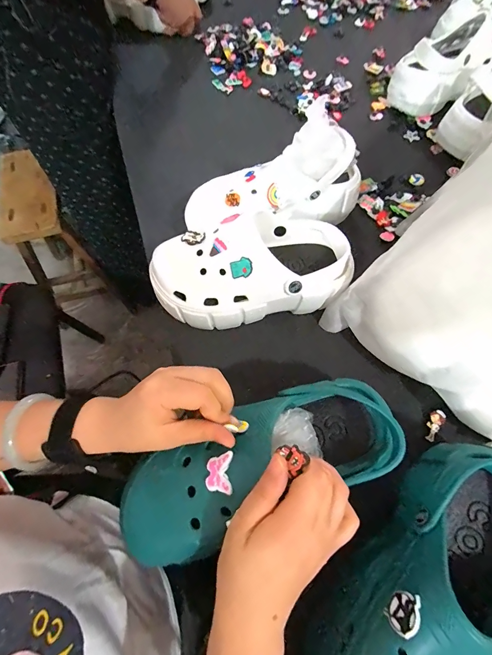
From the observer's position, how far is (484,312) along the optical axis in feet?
0.982

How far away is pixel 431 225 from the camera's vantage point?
12.21 inches

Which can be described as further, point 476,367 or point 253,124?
point 253,124

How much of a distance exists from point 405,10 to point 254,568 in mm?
1187

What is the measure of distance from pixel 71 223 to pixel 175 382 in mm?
855

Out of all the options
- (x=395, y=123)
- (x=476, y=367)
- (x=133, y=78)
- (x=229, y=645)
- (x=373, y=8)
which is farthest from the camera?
(x=373, y=8)

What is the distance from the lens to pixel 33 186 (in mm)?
997

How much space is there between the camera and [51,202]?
866 millimetres

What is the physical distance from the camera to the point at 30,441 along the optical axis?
0.306m

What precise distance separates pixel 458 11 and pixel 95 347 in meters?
1.362

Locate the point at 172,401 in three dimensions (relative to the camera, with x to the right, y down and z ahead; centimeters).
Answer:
(-5.9, 6.0, 26.0)

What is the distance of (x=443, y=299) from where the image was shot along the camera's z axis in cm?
31.6

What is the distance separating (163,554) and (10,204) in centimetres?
114.1

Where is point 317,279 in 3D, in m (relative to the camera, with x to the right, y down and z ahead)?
(0.082, -0.055, 0.370)

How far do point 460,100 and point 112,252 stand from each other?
0.952 m

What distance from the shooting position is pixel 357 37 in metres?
0.754

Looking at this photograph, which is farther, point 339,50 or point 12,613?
point 339,50

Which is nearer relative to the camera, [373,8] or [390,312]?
[390,312]

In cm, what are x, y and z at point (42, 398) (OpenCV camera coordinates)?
(-19.9, 7.0, 31.6)

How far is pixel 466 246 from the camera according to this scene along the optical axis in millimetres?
294

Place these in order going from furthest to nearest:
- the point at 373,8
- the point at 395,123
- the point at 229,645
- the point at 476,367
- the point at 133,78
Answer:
the point at 373,8
the point at 133,78
the point at 395,123
the point at 476,367
the point at 229,645

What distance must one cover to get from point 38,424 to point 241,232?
0.945 ft

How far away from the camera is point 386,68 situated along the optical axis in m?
0.686
